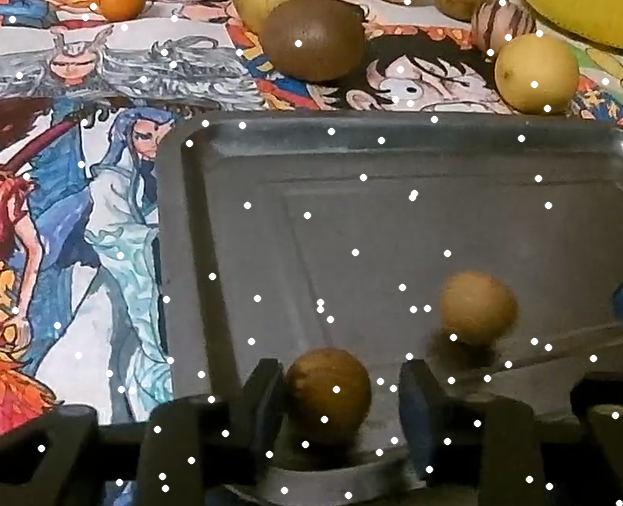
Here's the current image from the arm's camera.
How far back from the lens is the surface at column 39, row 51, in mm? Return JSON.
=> {"answer_mm": 344}
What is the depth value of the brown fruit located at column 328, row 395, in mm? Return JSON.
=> {"answer_mm": 153}
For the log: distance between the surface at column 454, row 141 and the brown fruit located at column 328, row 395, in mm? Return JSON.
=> {"answer_mm": 210}
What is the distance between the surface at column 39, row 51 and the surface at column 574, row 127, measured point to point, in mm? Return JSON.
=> {"answer_mm": 345}
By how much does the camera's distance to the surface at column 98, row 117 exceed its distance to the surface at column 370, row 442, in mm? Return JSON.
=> {"answer_mm": 101}
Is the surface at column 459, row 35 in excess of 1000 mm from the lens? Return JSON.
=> {"answer": false}
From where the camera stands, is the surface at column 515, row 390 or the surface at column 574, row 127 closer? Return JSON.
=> {"answer": "surface at column 515, row 390"}
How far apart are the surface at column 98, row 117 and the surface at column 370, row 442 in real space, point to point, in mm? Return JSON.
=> {"answer_mm": 206}
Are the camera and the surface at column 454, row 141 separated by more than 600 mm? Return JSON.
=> {"answer": false}
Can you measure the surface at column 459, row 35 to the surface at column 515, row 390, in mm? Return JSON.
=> {"answer_mm": 352}
